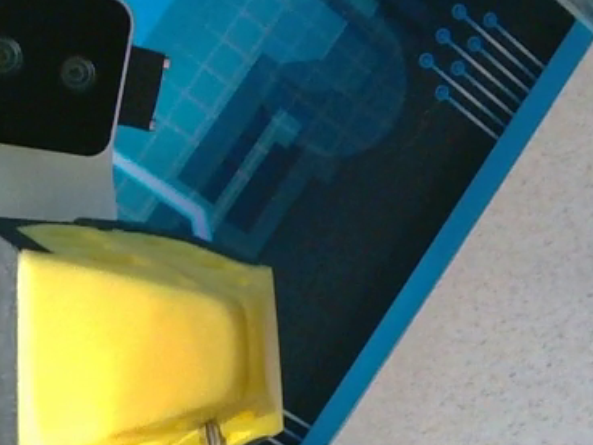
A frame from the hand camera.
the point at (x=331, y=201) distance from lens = 75.1 cm
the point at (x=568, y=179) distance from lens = 61.2 cm
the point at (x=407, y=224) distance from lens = 78.0 cm
